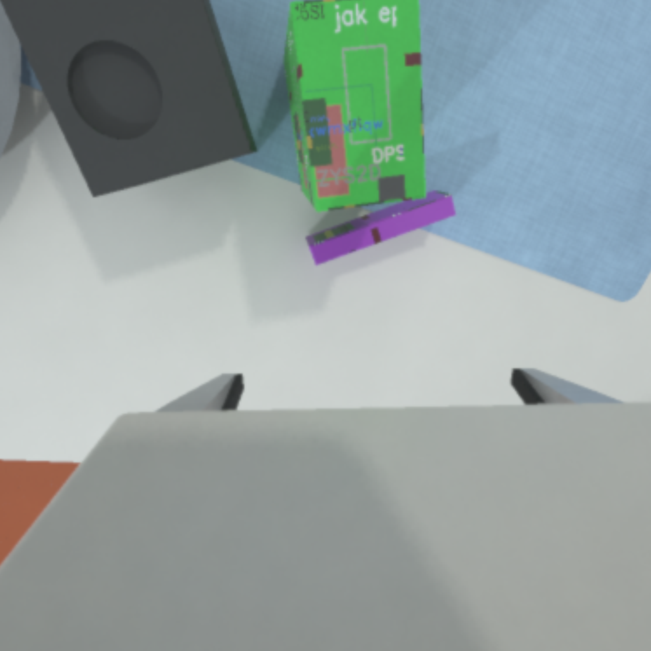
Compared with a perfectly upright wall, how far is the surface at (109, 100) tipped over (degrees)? approximately 90°
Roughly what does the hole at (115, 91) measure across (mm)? approximately 25 mm
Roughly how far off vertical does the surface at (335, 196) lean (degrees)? approximately 90°
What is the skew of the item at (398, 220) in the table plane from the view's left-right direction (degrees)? approximately 19°
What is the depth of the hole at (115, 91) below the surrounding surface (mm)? approximately 4 mm
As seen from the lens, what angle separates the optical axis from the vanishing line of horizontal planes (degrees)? approximately 68°
